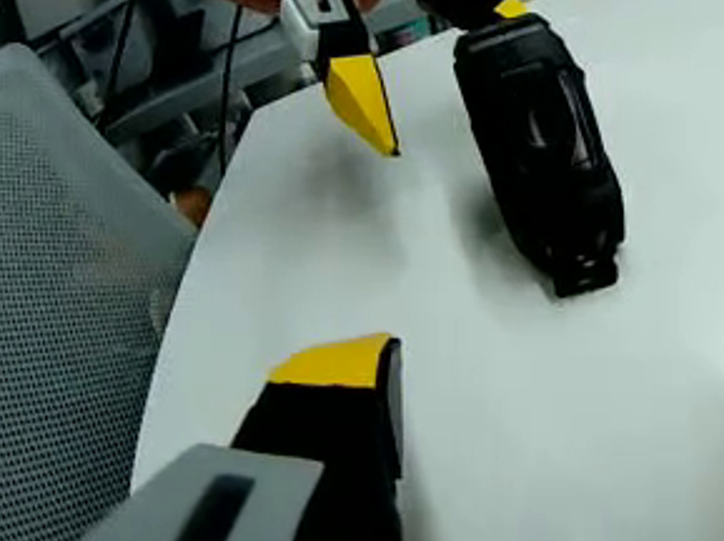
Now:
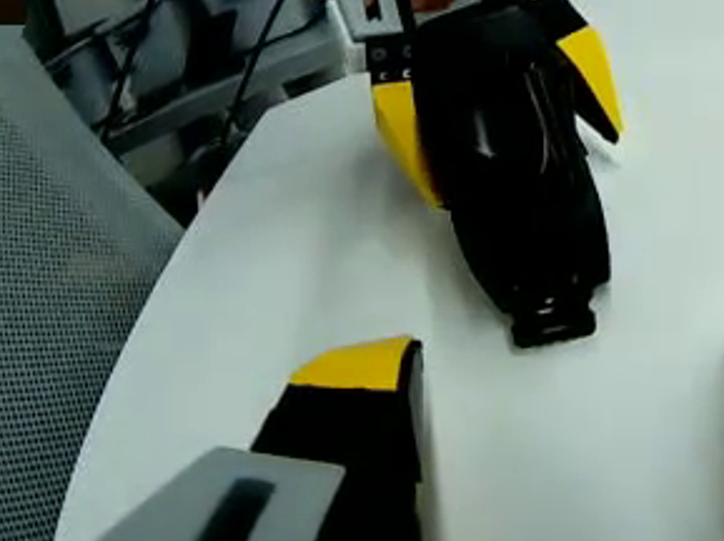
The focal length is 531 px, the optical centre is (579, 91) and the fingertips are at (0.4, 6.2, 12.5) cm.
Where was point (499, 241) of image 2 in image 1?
[537, 221]
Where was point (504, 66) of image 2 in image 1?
[518, 75]
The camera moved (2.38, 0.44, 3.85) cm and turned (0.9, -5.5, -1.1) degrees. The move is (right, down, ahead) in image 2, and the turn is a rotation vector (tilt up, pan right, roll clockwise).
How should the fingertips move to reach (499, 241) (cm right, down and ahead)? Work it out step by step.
Match in image 1: (537, 221)
Lens distortion: small
Corrected for the turn = (537, 221) rotated by (-0.9, 5.5, 1.1) degrees = (585, 229)
Parallax in x = 585 − 499 = 86 px
Pixels from centre = 585 − 579 = 6 px
Depth = (focal length × move right − pixels from centre × move ahead) ÷ parallax = (531 × 2.38 − 6 × 3.85) ÷ 86 = (1263.78 − 23.1) ÷ 86 = 1240.68 ÷ 86 = 14.4 cm
Right of the camera = (x − centre x) × depth ÷ focal length = (499 − 579) × 14.4 ÷ 531 = -2.2 cm
Down from the camera = (y − centre y) × depth ÷ focal length = (241 − 91) × 14.4 ÷ 531 = 4.1 cm
Offset = (right, down, depth) − fingertips = (-2.2, 4.1, 14.4) − (0.4, 6.2, 12.5) = (-2.6, -2.1, 1.9) cm
Is that point where the fingertips would close? no
